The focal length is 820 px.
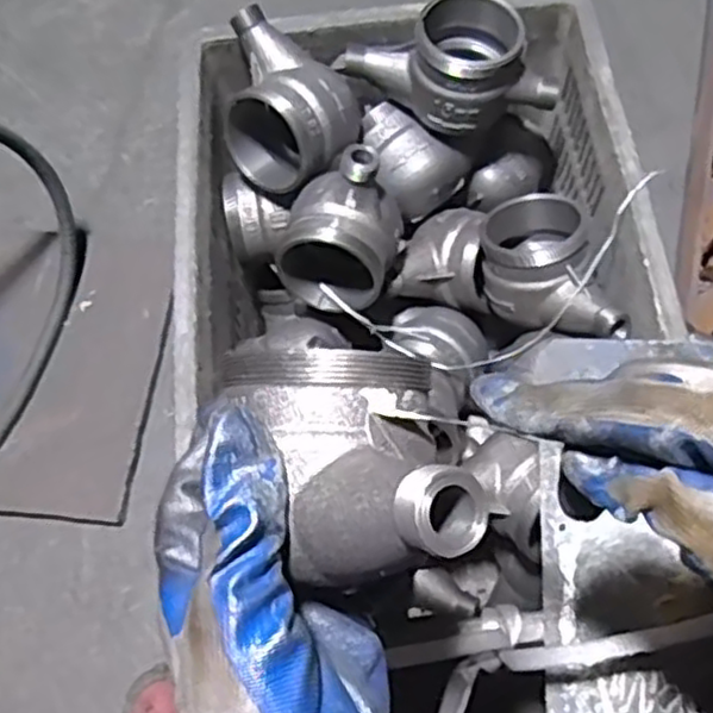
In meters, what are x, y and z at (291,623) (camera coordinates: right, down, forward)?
(-0.020, 0.081, 0.248)

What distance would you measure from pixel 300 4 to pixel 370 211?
54.8cm

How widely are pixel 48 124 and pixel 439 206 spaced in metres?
0.521

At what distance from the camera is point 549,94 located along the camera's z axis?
615 millimetres

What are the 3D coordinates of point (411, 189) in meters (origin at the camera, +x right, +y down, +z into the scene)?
(0.043, -0.131, 0.641)

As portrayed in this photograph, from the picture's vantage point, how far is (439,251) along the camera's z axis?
65.1cm

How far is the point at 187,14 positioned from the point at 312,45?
0.424 m

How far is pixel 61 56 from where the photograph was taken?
37.89 inches

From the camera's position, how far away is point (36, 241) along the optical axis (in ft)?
2.835

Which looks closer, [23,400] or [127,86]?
[23,400]

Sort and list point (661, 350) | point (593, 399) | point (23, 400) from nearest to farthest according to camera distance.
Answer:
point (593, 399) → point (661, 350) → point (23, 400)

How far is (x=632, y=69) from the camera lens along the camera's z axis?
936 mm

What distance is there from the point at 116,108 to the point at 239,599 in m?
0.819

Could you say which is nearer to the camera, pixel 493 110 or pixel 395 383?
pixel 395 383

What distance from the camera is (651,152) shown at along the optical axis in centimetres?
88.2

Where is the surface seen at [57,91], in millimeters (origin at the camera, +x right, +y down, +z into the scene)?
(-345, -307, 947)

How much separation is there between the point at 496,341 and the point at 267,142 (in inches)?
9.81

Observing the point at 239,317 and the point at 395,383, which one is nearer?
the point at 395,383

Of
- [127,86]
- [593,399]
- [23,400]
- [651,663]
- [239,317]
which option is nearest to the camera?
[593,399]

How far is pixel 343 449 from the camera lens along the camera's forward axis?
0.272 meters

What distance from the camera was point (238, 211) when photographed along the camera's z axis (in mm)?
655

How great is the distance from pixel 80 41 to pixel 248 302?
47.3cm

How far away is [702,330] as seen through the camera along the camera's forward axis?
0.611 m
